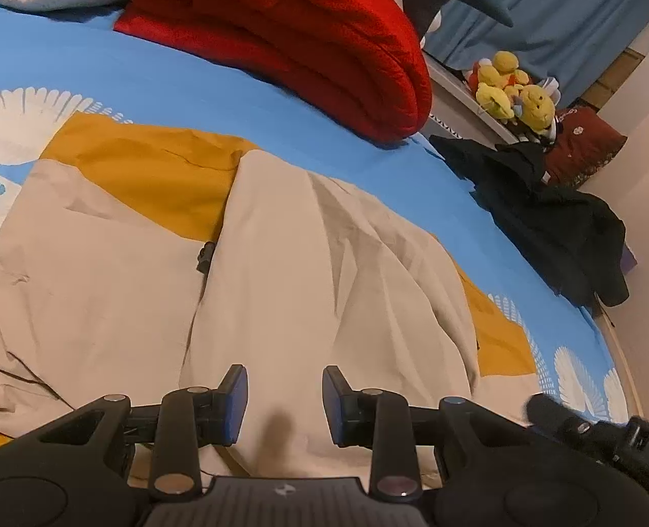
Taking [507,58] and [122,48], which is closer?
[122,48]

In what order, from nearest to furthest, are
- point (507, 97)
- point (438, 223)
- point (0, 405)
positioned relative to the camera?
point (0, 405), point (438, 223), point (507, 97)

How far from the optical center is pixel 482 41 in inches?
59.92

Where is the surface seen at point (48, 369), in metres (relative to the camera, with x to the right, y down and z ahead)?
(-0.140, 0.053, 0.149)

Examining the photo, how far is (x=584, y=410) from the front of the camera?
21.66 inches

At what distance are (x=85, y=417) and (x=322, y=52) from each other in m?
0.61

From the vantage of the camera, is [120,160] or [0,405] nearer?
[0,405]

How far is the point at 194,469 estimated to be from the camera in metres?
0.06

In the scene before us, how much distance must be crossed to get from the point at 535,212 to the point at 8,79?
109.2cm

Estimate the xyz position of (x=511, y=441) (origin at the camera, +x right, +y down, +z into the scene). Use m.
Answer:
(0.045, 0.041, 0.074)

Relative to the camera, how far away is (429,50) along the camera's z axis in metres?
1.56

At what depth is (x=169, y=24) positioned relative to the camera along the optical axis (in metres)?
0.49

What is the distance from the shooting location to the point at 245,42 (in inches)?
21.05

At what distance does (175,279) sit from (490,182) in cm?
88.9

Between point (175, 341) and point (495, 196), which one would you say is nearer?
point (175, 341)

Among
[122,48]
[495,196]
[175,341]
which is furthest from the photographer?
[495,196]

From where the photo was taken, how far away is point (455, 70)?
159.9 centimetres

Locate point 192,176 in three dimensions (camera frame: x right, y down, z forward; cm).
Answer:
(-10.7, -7.3, 29.0)

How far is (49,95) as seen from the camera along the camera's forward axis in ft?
0.99

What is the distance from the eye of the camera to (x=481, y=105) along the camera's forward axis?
113.0cm

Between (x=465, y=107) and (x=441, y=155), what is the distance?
382 mm

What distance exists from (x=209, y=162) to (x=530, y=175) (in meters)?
0.89

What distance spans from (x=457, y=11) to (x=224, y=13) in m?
1.46
